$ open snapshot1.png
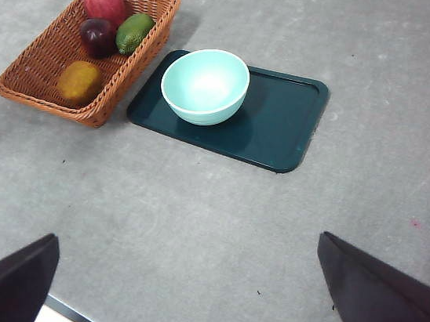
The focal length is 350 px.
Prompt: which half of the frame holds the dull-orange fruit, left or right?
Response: Left

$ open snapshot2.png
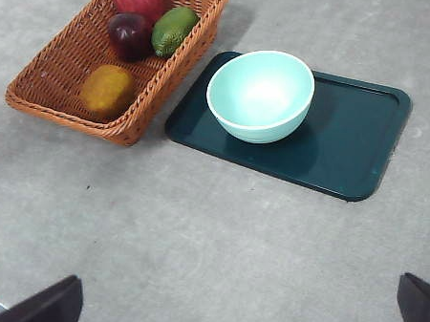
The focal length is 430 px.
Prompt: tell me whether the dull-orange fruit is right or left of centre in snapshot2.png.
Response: Left

